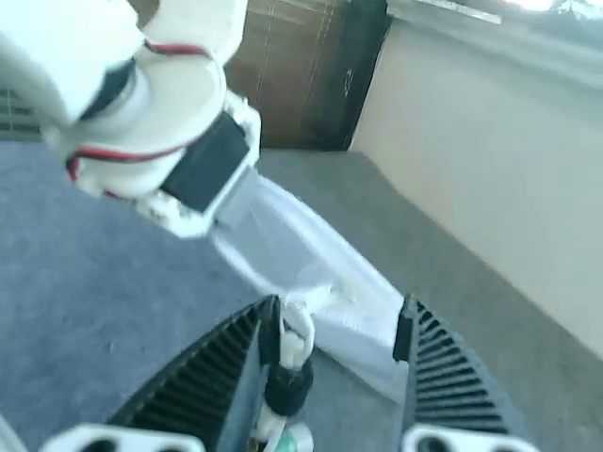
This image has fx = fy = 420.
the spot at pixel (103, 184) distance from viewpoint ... 116mm
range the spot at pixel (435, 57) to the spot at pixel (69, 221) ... 479mm
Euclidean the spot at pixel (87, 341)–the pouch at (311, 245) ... 211mm
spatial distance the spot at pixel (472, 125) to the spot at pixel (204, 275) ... 371mm
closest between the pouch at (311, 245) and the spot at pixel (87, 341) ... the pouch at (311, 245)
